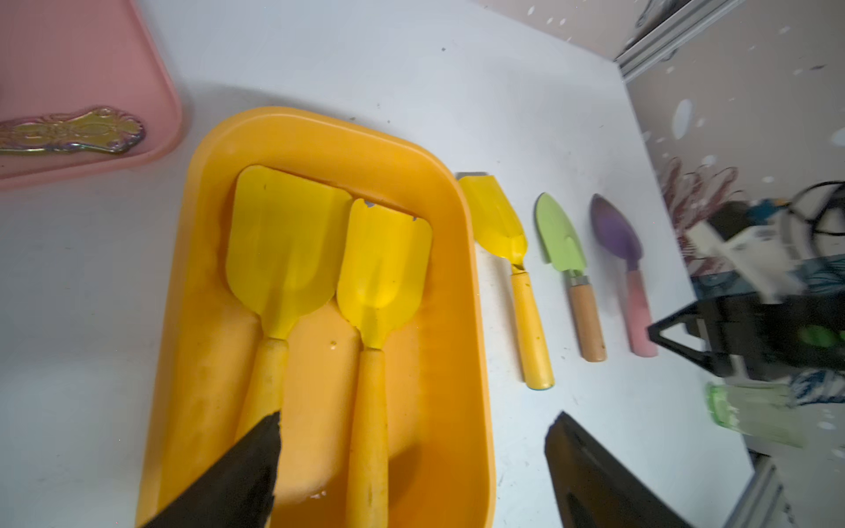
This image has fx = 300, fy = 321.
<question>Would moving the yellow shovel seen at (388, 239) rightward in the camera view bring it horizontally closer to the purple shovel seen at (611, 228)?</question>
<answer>yes</answer>
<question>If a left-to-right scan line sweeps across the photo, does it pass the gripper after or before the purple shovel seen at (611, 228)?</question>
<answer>before</answer>
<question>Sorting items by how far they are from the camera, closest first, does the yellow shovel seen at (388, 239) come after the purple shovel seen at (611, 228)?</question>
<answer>no</answer>
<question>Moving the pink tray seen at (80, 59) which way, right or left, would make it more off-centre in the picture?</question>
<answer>left</answer>
